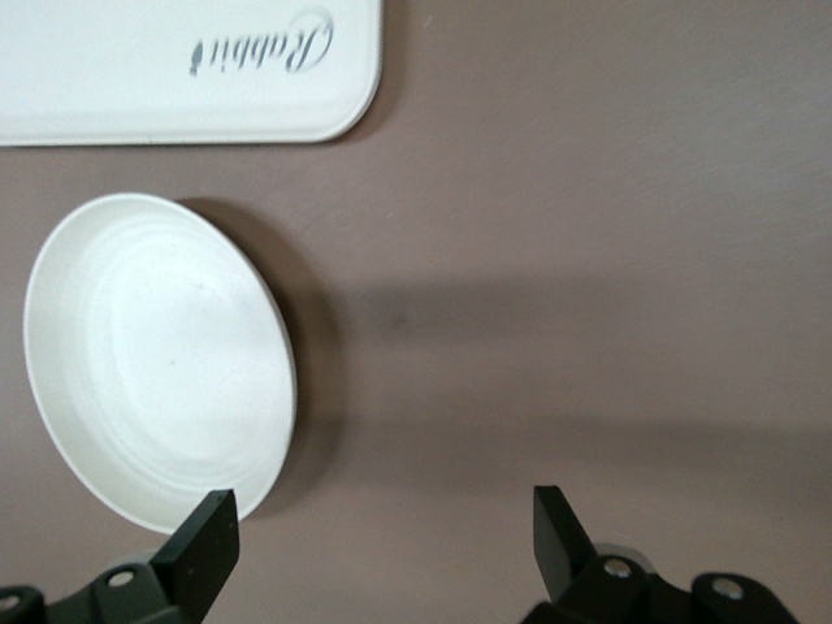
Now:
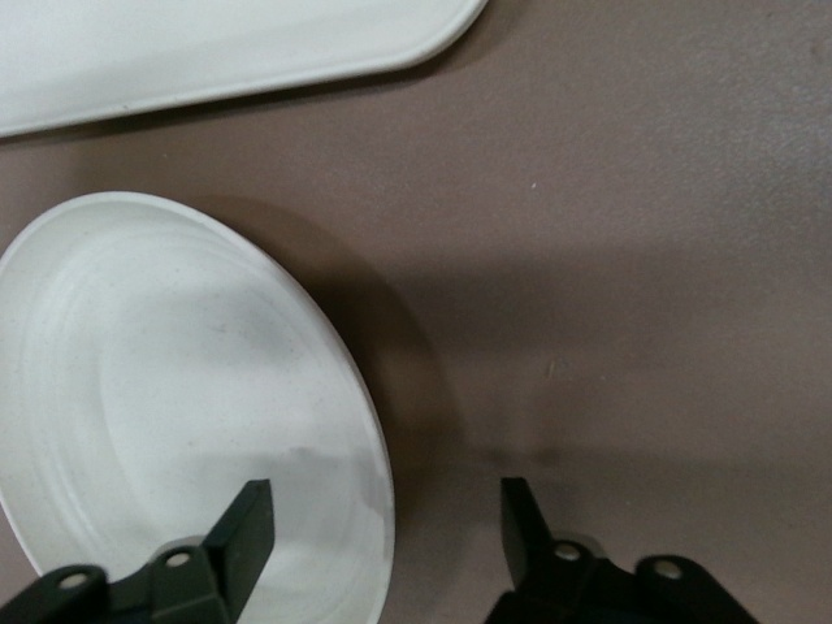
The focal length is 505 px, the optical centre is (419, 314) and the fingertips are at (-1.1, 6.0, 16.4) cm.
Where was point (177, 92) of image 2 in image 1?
[183, 135]
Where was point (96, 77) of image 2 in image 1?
[131, 116]
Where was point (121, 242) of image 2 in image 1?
[137, 224]
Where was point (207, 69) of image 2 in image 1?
[202, 122]
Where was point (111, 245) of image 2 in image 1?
[129, 225]
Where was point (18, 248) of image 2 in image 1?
[68, 222]
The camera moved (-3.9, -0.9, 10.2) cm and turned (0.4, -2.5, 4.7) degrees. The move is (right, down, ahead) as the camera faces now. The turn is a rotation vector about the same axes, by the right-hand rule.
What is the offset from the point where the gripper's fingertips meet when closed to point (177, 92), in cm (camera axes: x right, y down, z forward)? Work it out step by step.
Same point in image 1: (183, 135)
Lens distortion: small
Corrected for the turn = (183, 135) rotated by (-0.4, 2.5, -4.7) degrees = (197, 161)
Shift in y = 161 - 92 = 69 px
Pixels from centre = 161 - 314 = -153 px
Depth = (focal length * move down - pixels from centre * move ahead) / shift = (505 * (-0.9) - (-153) * 10.2) / 69 = (-454.5 - (-1560.6)) / 69 = 1106.1 / 69 = 16.0 cm
Right of the camera = (x - centre x) * depth / focal length = (177 - 419) * 16.0 / 505 = -7.7 cm
Down from the camera = (y - centre y) * depth / focal length = (92 - 314) * 16.0 / 505 = -7.0 cm
From the fingertips = (right, down, depth) - fingertips = (-7.7, -7.0, 16.0) - (-1.1, 6.0, 16.4) = (-6.6, -13.0, -0.4) cm
If I closed now, would that point be between the fingertips? no
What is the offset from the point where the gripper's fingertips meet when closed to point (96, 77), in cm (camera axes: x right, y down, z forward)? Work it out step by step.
Same point in image 1: (131, 116)
Lens distortion: small
Corrected for the turn = (131, 116) rotated by (-0.4, 2.5, -4.7) degrees = (146, 147)
Shift in y = 147 - 77 = 70 px
Pixels from centre = 147 - 314 = -167 px
Depth = (focal length * move down - pixels from centre * move ahead) / shift = (505 * (-0.9) - (-167) * 10.2) / 70 = (-454.5 - (-1703.4)) / 70 = 1248.9 / 70 = 17.8 cm
Right of the camera ~ -11.5 cm
Down from the camera ~ -8.5 cm
From the fingertips = (right, down, depth) - fingertips = (-11.5, -8.5, 17.8) - (-1.1, 6.0, 16.4) = (-10.4, -14.5, 1.4) cm
If I closed now, would that point be between the fingertips? no
